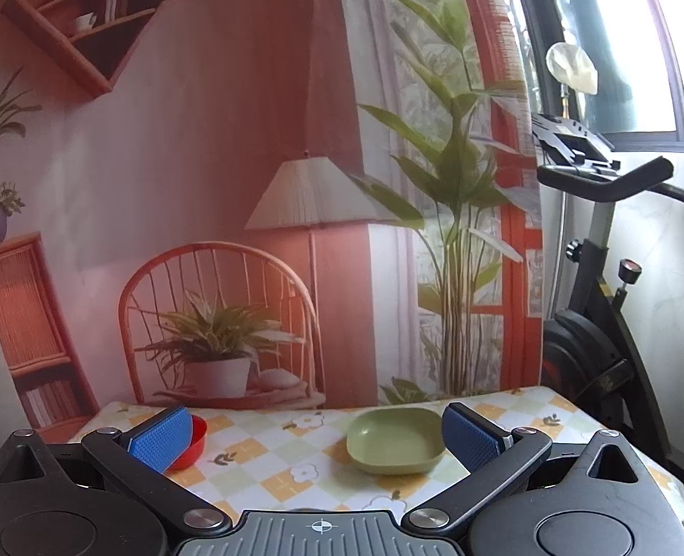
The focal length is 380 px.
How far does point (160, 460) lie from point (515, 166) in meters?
0.822

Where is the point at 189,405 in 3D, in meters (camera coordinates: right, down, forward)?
(-0.338, 0.280, 0.774)

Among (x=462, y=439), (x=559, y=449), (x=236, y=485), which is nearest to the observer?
(x=559, y=449)

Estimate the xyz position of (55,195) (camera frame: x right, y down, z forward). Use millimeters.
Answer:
(-567, -183, 601)

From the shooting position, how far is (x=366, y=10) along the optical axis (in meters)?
0.636

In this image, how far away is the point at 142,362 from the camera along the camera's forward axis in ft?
2.405

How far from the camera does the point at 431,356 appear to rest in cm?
79.7

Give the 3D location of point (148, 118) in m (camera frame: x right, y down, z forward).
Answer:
(-0.353, -0.309, 0.613)

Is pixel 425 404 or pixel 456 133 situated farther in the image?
pixel 456 133

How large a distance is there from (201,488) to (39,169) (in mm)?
687

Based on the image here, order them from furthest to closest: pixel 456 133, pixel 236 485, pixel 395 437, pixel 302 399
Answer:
pixel 302 399
pixel 456 133
pixel 395 437
pixel 236 485

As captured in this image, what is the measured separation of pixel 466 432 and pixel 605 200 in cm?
52.7

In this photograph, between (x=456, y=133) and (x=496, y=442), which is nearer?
(x=496, y=442)

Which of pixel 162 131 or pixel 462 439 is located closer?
pixel 462 439

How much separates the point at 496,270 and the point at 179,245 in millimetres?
639

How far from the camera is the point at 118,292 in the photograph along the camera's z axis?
676 mm

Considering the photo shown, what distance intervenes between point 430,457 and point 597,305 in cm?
54.4

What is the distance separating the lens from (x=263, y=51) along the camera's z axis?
623 mm

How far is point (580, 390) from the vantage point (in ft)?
2.502

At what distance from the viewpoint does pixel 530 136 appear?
726 mm

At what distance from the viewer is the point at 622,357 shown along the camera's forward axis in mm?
651

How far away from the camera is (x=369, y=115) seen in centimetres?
68.0

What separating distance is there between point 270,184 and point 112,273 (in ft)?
1.177
